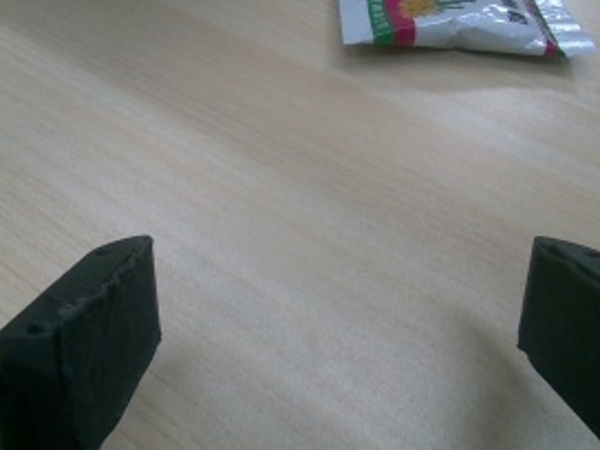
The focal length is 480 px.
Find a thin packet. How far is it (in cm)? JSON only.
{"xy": [448, 5], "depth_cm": 16.0}
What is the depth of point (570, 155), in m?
0.14
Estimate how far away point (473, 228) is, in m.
0.13
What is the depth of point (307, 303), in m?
0.11
